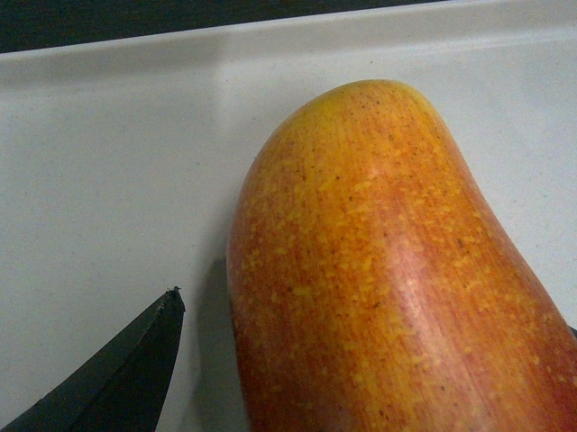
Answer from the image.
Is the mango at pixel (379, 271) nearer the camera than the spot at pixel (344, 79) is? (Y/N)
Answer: Y.
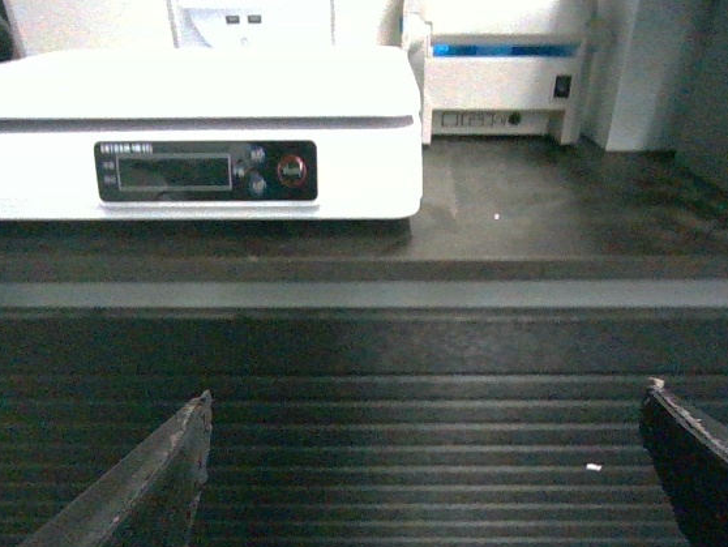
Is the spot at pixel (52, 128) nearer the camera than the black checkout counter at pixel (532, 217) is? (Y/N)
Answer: Y.
